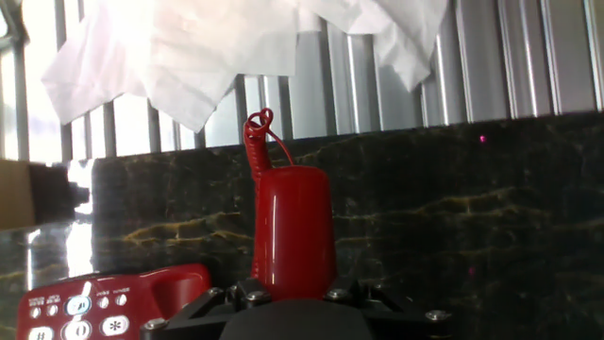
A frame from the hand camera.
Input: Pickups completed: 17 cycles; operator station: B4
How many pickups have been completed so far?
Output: 17 cycles
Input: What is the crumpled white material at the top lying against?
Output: It is lying against a silvery-grey ridged surface.
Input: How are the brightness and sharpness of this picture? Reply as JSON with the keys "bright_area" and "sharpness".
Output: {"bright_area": "upper left, washed out by glare", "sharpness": "somewhat soft"}
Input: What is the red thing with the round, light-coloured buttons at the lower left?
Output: It is the base of a red push-button telephone.
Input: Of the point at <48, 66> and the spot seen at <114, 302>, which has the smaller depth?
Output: The spot seen at <114, 302>
